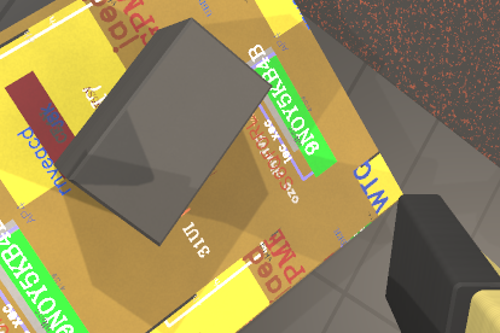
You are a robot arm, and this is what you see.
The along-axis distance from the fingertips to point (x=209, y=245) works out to three inches.
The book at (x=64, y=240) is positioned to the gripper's left.
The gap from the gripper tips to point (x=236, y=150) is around three inches.
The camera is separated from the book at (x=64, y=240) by eight inches.
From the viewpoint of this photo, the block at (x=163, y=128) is seven inches away.
